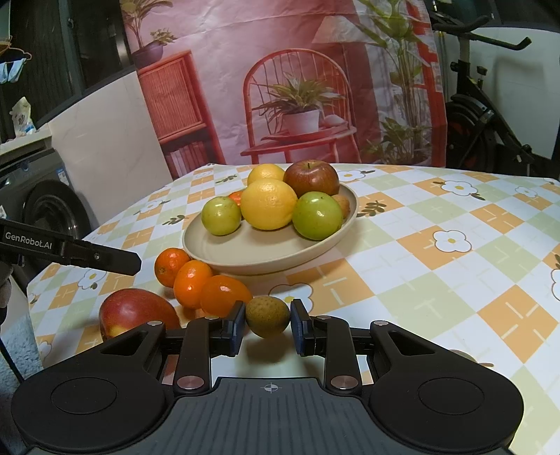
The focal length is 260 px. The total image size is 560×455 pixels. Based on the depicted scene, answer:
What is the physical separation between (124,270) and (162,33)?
0.918 m

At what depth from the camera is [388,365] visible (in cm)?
6.3

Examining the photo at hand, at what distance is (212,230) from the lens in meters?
0.296

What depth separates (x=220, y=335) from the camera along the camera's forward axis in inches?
3.82

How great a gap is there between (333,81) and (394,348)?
3.297ft

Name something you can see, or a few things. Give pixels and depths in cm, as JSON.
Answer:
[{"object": "beige plate", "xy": [251, 266], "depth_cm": 20.7}, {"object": "small brown-green fruit", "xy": [267, 315], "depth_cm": 13.3}, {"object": "red apple", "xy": [136, 312], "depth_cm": 13.3}, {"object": "printed backdrop", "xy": [298, 88], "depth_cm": 81.8}]

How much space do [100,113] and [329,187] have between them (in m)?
1.276

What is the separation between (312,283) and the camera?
0.210 meters

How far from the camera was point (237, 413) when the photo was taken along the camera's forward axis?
0.047 metres

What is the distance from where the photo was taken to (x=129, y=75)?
91.6 centimetres

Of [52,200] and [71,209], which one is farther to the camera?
[71,209]

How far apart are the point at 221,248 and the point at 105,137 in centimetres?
119.2

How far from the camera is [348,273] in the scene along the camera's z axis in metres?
0.209

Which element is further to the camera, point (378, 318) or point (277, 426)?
point (378, 318)

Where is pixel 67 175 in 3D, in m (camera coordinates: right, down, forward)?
(-1.073, -0.372, 1.063)

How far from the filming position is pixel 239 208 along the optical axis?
30.5 centimetres

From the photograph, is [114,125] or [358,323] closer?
[358,323]

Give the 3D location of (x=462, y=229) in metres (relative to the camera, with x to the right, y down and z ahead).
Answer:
(0.198, -0.016, 0.210)
